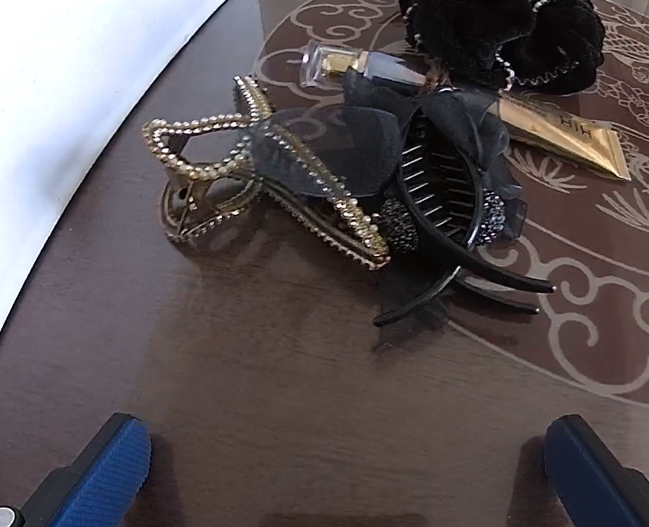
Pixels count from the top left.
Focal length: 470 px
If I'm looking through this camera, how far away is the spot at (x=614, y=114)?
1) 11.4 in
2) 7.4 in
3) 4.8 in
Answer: 2)
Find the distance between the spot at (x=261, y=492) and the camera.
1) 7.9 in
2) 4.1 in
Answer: 2)
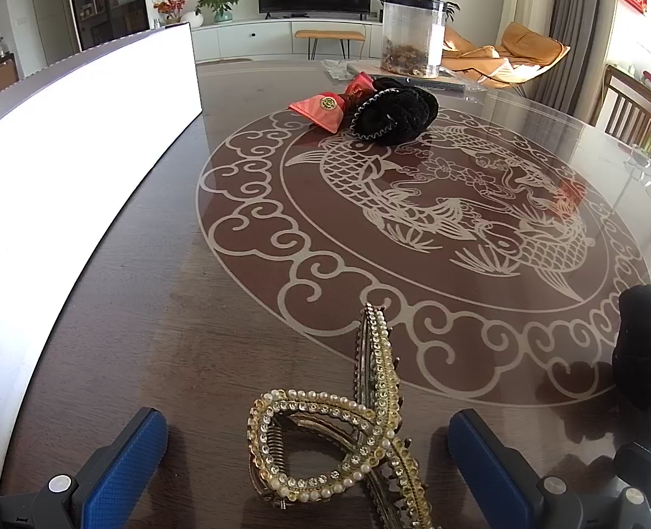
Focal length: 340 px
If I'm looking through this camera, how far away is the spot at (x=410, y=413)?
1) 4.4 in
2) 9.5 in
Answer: 1)
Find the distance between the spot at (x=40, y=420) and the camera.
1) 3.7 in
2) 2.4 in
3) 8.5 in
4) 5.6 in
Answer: 1)
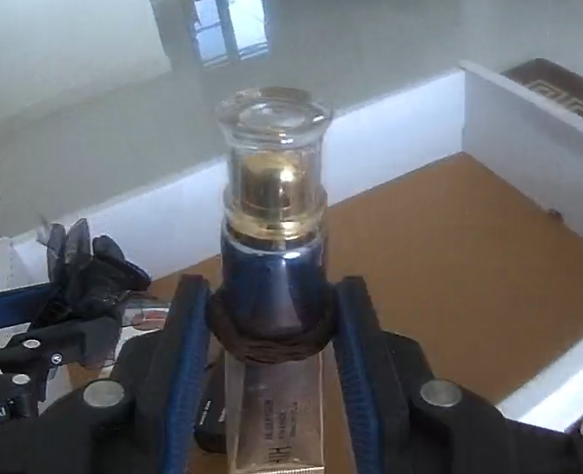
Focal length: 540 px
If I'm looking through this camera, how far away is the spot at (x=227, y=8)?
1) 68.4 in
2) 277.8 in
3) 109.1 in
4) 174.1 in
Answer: 3)
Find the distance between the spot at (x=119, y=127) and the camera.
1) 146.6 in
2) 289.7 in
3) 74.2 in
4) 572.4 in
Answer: 3)
